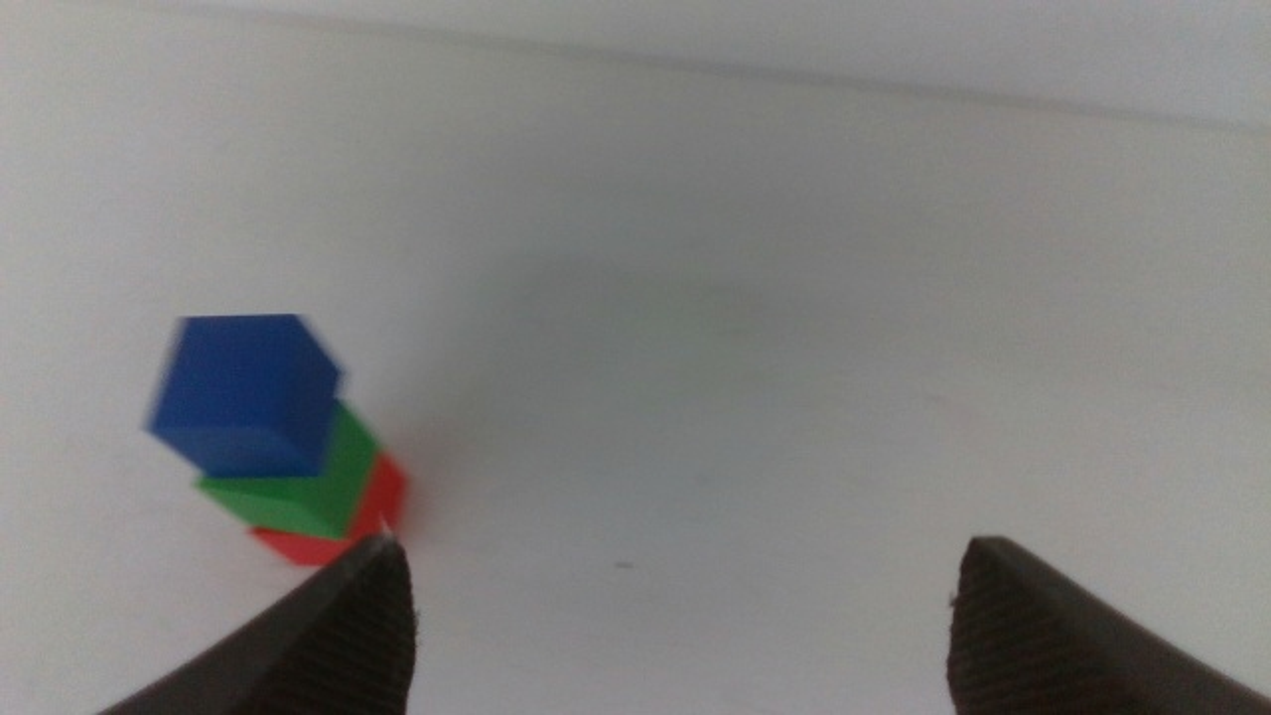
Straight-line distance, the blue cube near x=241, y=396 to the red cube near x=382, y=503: 12.3 centimetres.
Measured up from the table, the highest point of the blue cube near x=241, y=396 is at 14.6 centimetres.
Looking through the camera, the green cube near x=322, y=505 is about 39.2 centimetres away.
